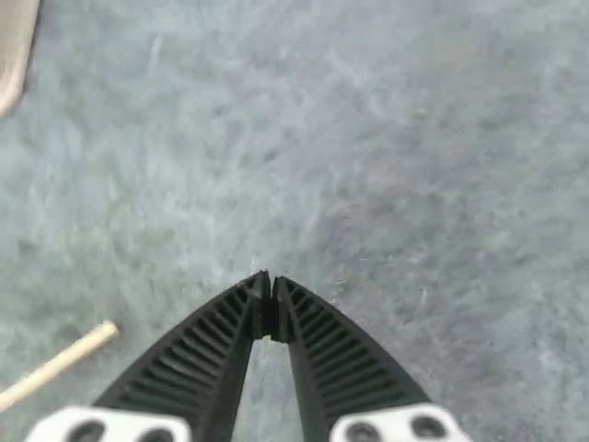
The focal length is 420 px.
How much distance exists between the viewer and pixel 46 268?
0.169 metres

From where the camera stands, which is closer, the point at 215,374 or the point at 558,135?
the point at 215,374

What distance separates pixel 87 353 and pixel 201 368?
0.319 ft

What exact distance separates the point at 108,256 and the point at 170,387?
0.099 metres

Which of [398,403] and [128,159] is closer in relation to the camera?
[398,403]

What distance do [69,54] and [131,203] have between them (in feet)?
0.226

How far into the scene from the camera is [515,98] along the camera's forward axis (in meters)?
0.164

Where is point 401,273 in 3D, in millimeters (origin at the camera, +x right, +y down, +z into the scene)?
(42, 22, 159)

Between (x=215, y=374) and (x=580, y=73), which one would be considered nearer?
(x=215, y=374)

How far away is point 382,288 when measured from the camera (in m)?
0.159

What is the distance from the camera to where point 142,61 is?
0.175 metres

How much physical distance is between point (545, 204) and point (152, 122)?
0.158 meters

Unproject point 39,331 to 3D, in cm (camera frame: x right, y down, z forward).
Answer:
(-9.9, 4.5, 16.6)

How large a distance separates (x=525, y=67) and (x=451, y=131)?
0.039 m

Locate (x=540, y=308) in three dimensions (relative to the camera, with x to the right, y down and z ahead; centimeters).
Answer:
(9.2, 3.4, 15.5)

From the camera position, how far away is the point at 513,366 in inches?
6.01

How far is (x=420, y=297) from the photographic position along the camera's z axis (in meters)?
0.158

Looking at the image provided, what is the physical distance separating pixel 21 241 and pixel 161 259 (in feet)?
0.190

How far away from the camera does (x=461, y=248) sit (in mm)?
159

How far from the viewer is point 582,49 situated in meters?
0.164

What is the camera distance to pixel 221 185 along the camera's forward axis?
0.555 feet
